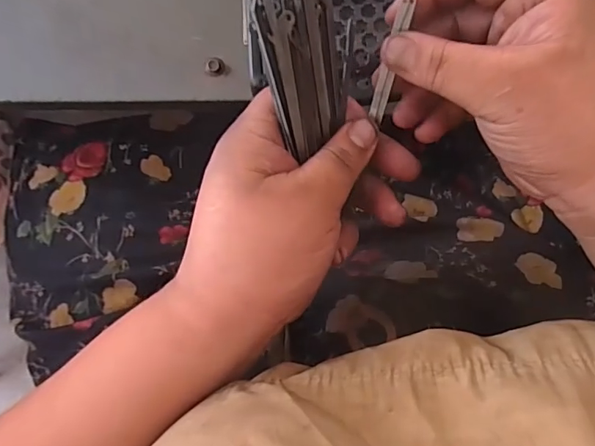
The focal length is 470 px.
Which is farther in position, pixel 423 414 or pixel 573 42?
pixel 423 414

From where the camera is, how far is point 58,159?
1.528ft

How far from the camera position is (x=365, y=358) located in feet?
0.71

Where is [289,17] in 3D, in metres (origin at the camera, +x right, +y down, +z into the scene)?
(-0.001, -0.081, 0.192)

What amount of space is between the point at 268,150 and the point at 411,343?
10.9 cm

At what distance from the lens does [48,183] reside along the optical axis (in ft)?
1.49

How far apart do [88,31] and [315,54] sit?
0.23 metres

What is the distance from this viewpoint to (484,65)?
0.565ft

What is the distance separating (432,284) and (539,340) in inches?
3.73

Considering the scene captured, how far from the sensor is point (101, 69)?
14.80 inches

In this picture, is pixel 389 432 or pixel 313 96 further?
pixel 313 96

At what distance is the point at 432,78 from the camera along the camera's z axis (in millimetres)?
191

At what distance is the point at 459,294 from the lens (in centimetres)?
28.6

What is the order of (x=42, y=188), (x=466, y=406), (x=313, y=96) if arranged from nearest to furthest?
1. (x=466, y=406)
2. (x=313, y=96)
3. (x=42, y=188)

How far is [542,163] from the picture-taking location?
176mm

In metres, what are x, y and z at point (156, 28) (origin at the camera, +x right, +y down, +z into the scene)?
(-0.096, -0.140, 0.373)

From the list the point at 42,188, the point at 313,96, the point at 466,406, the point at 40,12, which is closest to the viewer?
the point at 466,406

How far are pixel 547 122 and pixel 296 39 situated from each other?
10.7 centimetres

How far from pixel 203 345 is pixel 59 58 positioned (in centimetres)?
26.9

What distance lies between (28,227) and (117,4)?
20.2 cm

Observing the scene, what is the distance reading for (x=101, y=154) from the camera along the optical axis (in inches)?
18.12

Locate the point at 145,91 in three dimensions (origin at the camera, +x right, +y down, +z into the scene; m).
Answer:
(-0.104, -0.095, 0.375)

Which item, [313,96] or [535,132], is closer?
[535,132]
